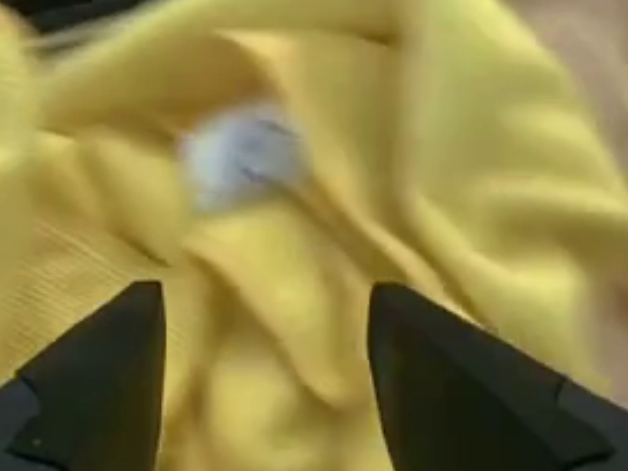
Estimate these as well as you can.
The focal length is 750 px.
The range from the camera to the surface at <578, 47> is 0.326 meters.
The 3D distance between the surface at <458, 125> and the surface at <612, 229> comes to 0.049 meters.
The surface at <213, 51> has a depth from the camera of 0.221 meters.
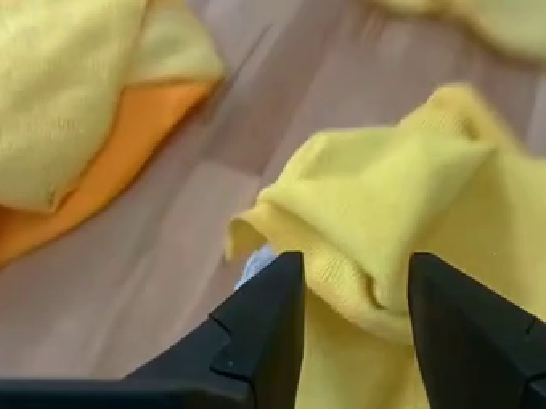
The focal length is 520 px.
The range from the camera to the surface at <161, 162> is 0.294 meters.
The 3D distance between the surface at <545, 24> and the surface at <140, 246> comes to 0.281 meters.
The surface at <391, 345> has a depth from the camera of 0.218 meters.
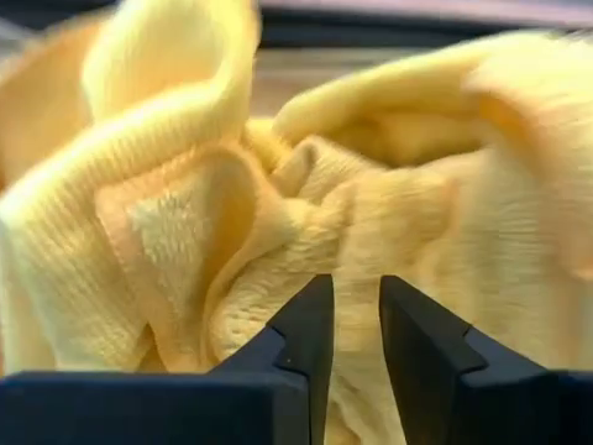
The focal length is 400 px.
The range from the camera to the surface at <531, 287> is 0.111 meters.
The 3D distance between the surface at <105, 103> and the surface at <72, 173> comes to 0.023 meters.
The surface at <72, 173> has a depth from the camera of 0.099 meters.
